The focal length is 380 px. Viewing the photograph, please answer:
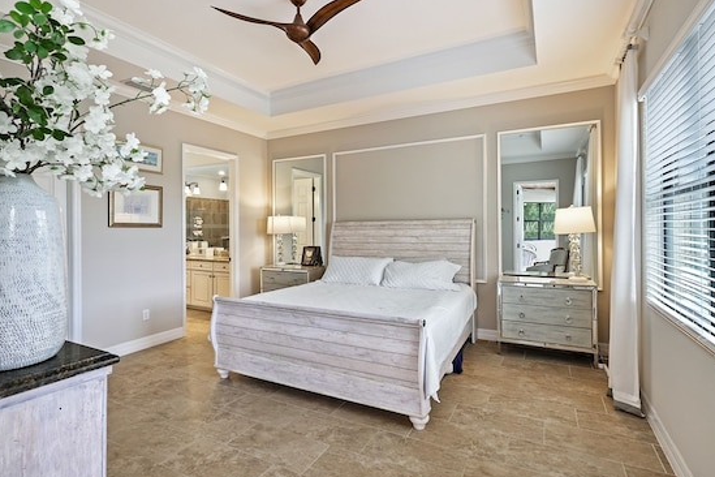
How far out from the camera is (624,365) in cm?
258

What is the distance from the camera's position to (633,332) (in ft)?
8.31

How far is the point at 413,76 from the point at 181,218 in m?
3.01

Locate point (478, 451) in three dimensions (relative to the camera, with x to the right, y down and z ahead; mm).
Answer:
(683, 1199, 2142)

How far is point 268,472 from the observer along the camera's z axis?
198 cm

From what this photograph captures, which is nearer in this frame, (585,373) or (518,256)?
(585,373)

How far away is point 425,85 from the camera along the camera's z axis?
3.75 metres

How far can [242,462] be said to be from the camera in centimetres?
207

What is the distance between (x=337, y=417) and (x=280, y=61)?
327 centimetres

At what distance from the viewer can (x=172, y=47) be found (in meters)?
3.42

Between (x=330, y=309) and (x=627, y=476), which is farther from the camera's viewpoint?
(x=330, y=309)

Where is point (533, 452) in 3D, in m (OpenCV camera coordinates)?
(0.99, 1.20, 2.13)

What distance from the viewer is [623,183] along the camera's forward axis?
8.36 feet

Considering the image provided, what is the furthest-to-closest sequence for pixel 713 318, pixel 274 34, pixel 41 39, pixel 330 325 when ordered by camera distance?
pixel 274 34 → pixel 330 325 → pixel 713 318 → pixel 41 39

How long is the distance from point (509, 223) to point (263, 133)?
11.7 feet

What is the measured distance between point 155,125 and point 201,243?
298cm

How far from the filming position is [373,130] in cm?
471

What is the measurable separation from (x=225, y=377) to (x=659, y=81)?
3.68 metres

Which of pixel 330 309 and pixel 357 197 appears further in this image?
pixel 357 197

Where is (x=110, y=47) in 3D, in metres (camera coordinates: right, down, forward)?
(-2.01, -1.56, 3.04)

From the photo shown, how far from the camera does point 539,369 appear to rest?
3339 millimetres

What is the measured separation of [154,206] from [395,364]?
3.17m

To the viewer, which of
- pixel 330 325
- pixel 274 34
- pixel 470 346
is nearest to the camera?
pixel 330 325
